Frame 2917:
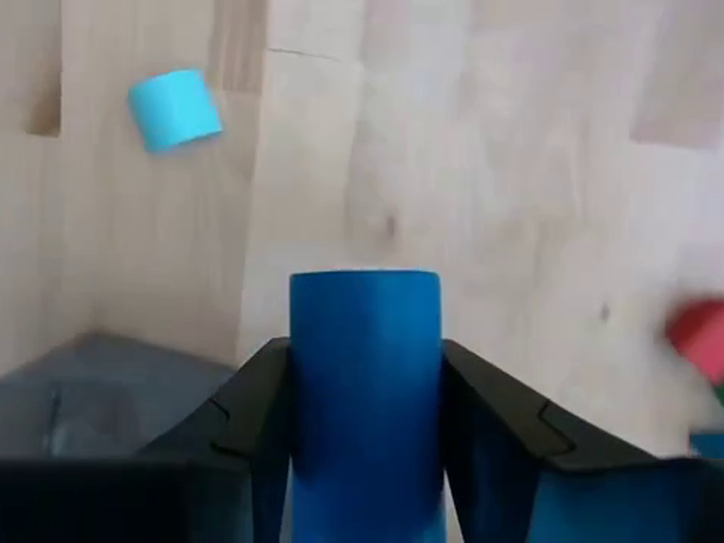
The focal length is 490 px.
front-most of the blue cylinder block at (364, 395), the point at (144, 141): The blue cylinder block at (364, 395)
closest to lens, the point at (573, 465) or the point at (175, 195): The point at (573, 465)
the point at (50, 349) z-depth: 0.243 metres
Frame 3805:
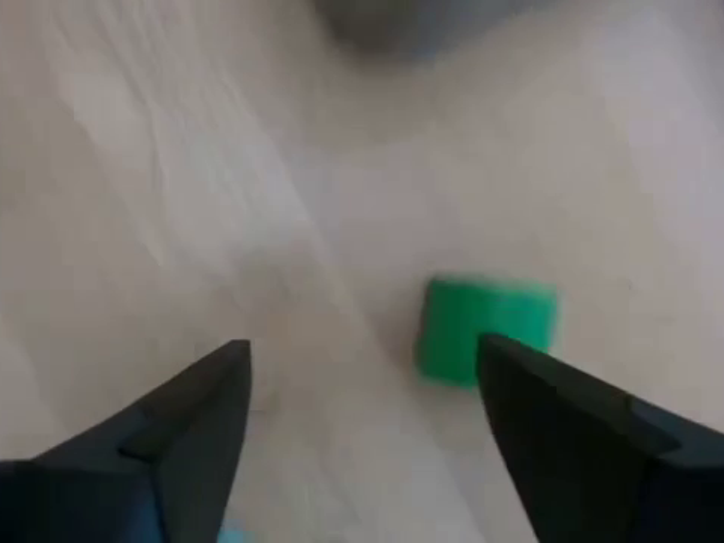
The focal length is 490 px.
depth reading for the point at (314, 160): 0.152 metres
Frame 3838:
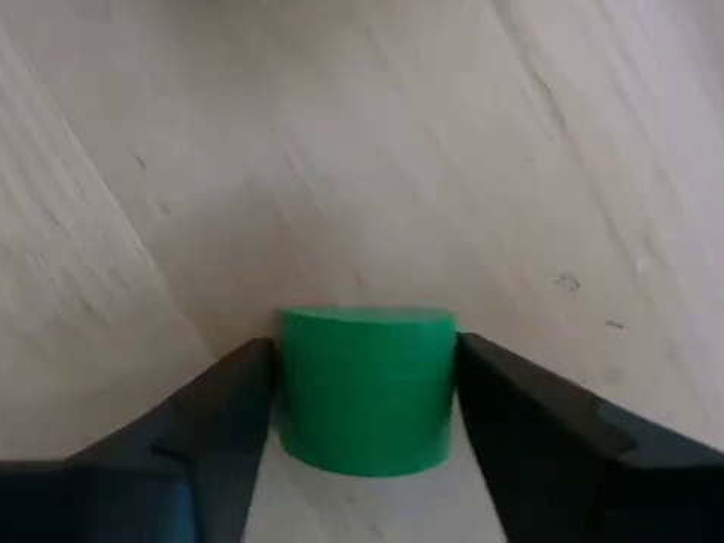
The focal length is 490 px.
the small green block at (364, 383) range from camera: 0.088 metres
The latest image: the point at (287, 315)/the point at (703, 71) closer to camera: The point at (287, 315)
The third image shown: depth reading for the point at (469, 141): 0.105 metres
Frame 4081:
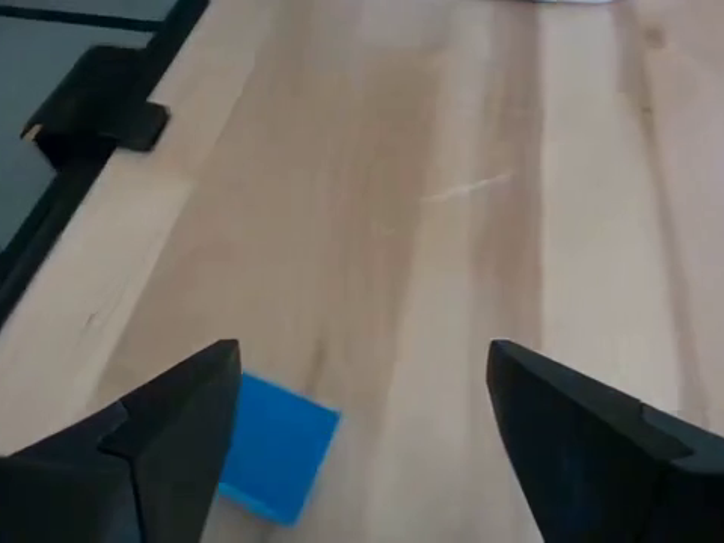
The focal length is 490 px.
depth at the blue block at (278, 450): 0.124 metres
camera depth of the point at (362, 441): 0.145 metres
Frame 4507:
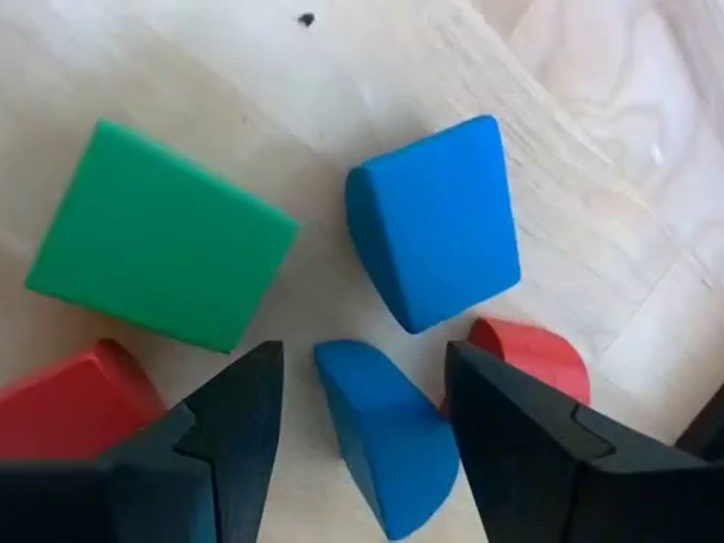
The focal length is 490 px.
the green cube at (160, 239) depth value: 0.078 metres
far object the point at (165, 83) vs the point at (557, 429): The point at (165, 83)
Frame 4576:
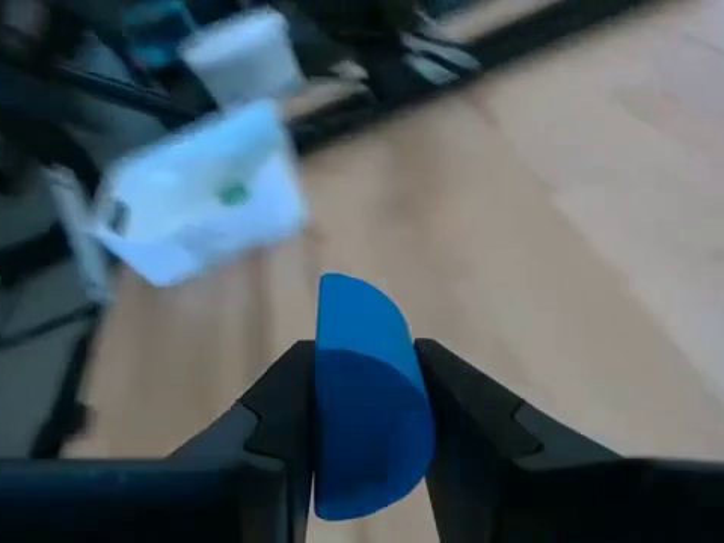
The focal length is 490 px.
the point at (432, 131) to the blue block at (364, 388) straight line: 0.460 metres
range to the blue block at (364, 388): 0.077 metres
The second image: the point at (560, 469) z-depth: 0.077 metres
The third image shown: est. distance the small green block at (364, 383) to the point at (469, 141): 0.055 metres
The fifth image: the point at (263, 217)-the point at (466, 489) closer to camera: The point at (263, 217)
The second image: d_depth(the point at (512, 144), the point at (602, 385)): 0.083 metres
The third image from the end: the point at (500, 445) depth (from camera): 0.146 metres
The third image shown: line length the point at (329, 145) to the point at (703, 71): 0.086 metres
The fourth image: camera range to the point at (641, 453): 0.064 metres
